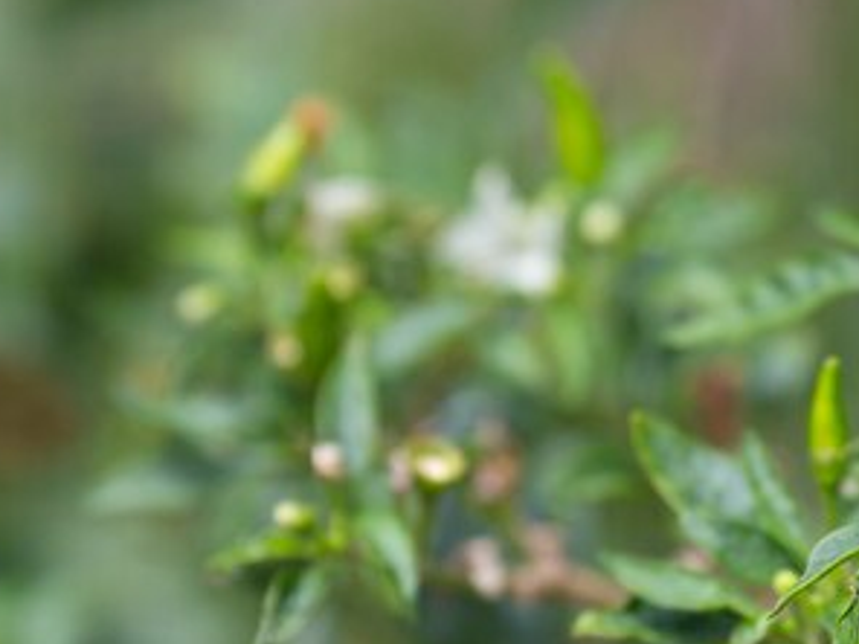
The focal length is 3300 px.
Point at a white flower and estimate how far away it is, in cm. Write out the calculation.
Position in the image: (506, 239)
Opposite edges: (465, 210), (558, 279)
Size in pixels = √((558 − 465)² + (279 − 210)²) = 116 px
Actual size ≈ 2.0 cm
Distance from the camera = focal length × actual size / size in pixels = 3300 × 2.0 / 116 = 56.9 cm
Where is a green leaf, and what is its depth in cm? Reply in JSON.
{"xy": [782, 300], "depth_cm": 49.1}
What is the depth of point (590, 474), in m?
0.531
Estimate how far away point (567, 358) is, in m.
0.548
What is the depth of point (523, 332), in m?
0.569
